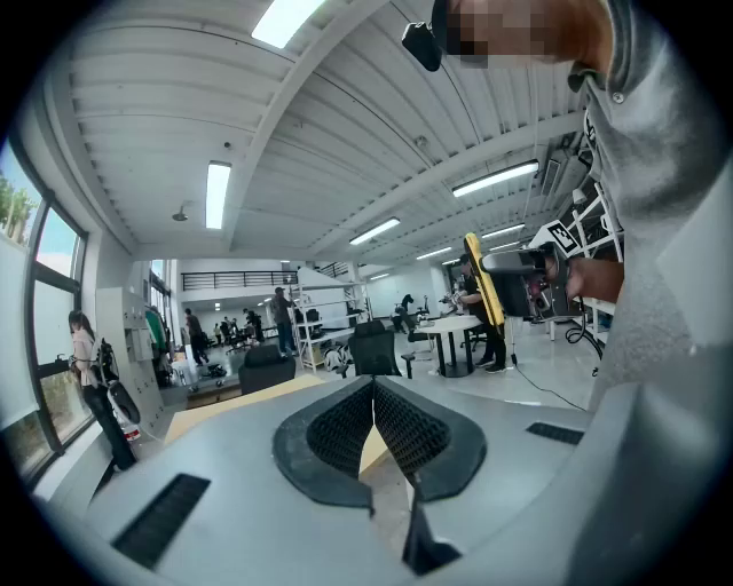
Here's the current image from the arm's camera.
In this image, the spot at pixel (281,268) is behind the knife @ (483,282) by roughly 4.7m.
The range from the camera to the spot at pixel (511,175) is 1.6m.
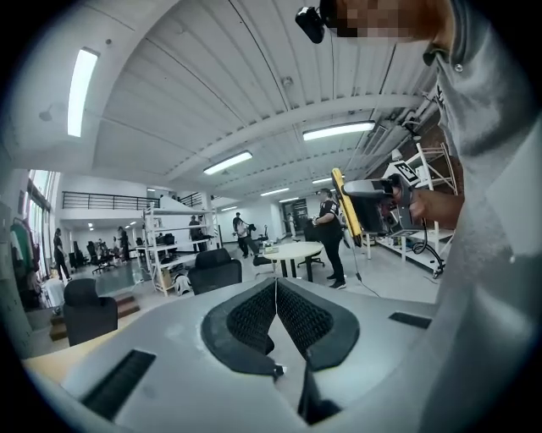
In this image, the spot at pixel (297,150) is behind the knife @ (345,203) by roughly 2.7m.
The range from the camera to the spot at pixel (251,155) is 2.2m.
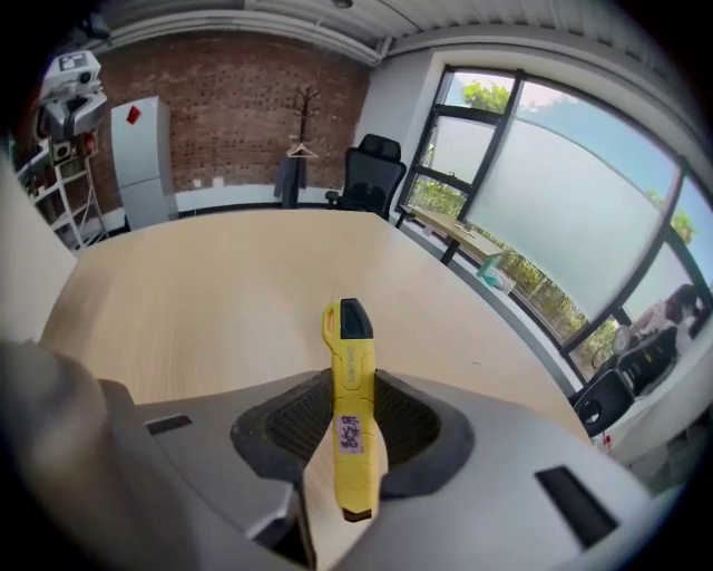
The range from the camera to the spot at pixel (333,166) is 2.1m.
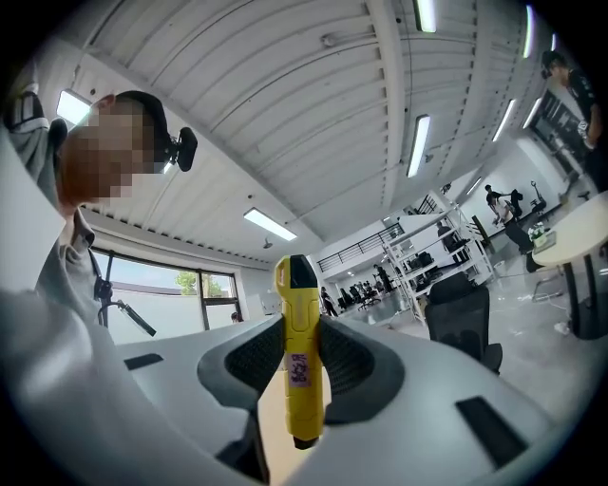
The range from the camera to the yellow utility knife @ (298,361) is 0.1m.
